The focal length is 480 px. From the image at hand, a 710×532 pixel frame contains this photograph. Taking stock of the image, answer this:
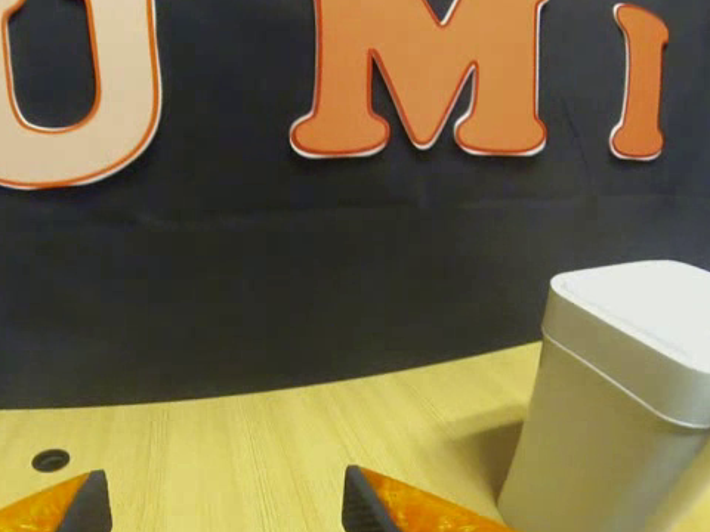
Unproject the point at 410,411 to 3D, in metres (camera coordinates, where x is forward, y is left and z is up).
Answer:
(0.698, -0.095, -0.249)

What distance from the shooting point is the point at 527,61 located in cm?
59.9

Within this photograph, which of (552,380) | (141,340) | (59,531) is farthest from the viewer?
(141,340)

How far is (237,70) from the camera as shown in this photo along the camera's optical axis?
0.493m

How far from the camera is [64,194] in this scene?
481mm

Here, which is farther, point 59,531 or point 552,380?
point 552,380

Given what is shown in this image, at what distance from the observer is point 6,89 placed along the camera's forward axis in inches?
15.78

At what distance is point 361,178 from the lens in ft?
1.977

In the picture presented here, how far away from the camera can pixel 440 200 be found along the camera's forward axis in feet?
2.134

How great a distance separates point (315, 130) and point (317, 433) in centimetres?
46.3

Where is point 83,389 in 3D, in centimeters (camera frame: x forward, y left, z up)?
(58.2, 38.4, -20.8)

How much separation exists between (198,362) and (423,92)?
0.518m

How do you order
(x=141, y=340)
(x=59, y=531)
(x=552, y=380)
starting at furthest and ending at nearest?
(x=141, y=340), (x=552, y=380), (x=59, y=531)

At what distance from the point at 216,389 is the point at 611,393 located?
534 mm

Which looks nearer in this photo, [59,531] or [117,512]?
[59,531]

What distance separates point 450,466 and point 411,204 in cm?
40.2

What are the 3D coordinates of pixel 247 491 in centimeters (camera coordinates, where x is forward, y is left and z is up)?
(51.3, 11.5, -31.6)

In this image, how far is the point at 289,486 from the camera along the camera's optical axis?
53.0 cm

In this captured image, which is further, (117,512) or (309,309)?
(309,309)

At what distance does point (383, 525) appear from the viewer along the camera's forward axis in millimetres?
109

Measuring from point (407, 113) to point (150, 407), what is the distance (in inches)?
23.84

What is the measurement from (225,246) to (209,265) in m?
0.036

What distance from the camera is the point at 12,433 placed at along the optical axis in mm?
532
